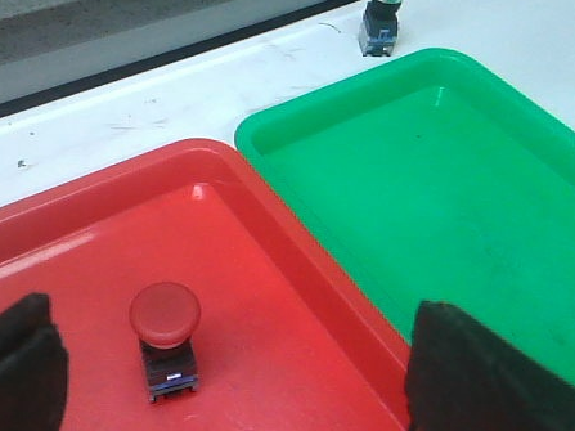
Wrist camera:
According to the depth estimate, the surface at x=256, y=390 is 15.3 in from the camera.
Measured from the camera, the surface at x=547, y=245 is 19.5 in away.
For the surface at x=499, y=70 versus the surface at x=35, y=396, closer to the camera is the surface at x=35, y=396.
